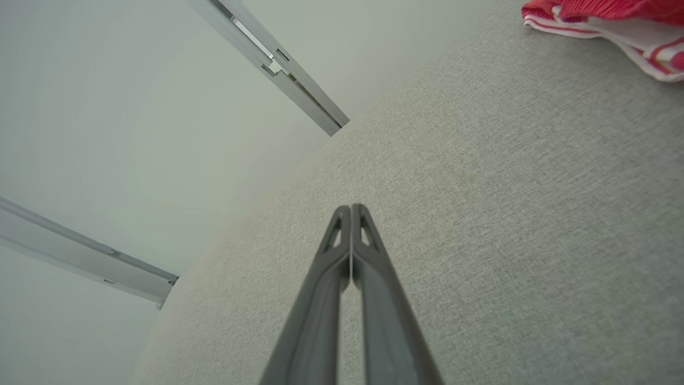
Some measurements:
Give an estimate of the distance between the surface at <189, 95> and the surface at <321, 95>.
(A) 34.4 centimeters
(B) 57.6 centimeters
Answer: A
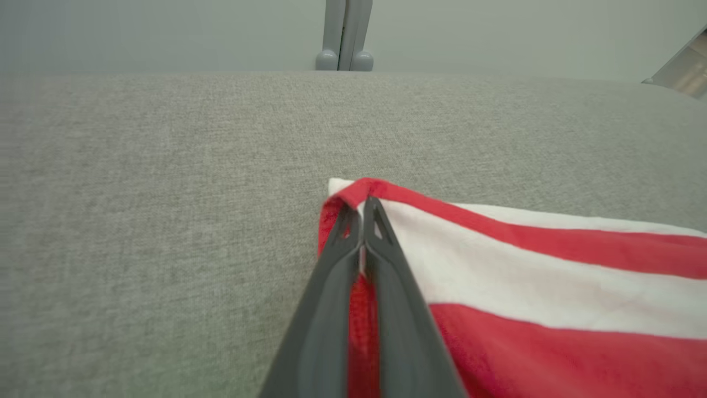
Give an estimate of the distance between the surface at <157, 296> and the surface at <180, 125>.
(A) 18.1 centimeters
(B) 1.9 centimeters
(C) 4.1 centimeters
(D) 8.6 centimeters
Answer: D
